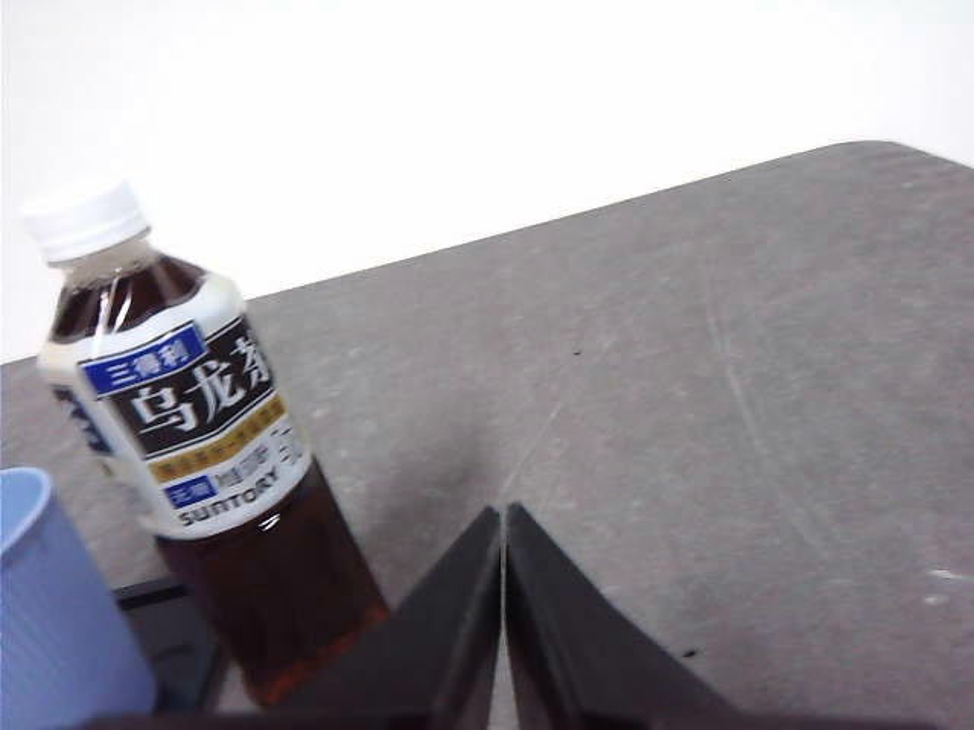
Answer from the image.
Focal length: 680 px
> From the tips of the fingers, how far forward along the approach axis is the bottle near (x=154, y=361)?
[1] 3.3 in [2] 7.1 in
1
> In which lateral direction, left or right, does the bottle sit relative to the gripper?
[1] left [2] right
1
